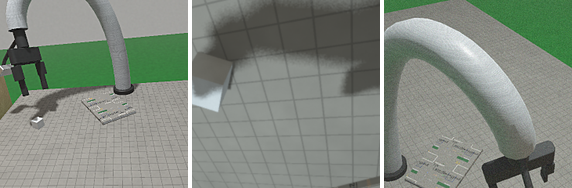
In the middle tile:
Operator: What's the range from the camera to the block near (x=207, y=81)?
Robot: Depth: 19.2 cm.
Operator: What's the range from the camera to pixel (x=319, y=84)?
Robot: Depth: 22.2 cm.
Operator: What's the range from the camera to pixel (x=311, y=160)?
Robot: Depth: 28.8 cm.
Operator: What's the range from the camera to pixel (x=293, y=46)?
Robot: Depth: 20.2 cm.
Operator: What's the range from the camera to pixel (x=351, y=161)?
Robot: Depth: 28.0 cm.
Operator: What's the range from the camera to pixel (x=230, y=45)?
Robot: Depth: 20.6 cm.
